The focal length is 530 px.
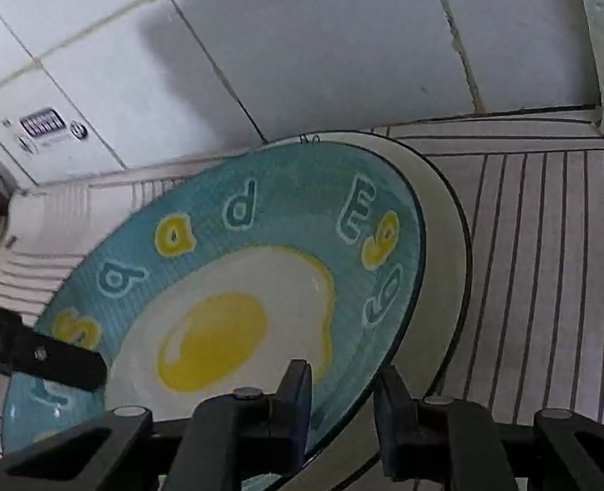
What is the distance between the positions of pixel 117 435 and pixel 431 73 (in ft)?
0.807

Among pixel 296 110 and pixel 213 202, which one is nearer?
pixel 213 202

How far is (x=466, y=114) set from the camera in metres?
0.283

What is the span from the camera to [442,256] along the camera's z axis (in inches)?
6.63

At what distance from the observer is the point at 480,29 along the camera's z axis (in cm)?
23.9

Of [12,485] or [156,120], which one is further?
[156,120]

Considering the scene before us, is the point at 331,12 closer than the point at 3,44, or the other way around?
the point at 331,12

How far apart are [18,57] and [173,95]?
0.143 m

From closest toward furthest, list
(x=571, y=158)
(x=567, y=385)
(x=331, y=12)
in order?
(x=567, y=385) → (x=571, y=158) → (x=331, y=12)

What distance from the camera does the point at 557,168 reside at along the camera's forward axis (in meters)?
0.223

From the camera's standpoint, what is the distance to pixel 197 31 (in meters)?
0.297

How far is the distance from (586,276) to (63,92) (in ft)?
1.233

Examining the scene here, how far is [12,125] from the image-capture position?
0.436 m

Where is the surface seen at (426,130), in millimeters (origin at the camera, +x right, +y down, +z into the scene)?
(66, -62, 281)

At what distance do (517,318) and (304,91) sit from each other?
7.33 inches

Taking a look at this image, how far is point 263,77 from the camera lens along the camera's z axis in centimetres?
31.1

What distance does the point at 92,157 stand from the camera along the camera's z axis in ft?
1.436

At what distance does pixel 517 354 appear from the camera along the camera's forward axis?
180mm

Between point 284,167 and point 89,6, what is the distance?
0.196m

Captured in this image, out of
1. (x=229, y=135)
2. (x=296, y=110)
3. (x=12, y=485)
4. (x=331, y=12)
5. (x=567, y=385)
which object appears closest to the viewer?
(x=12, y=485)

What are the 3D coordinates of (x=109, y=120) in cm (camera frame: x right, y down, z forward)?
(-14.9, -9.6, 39.0)

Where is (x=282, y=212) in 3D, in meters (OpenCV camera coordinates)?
(-0.008, -0.013, 0.221)

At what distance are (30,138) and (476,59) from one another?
39.0 cm
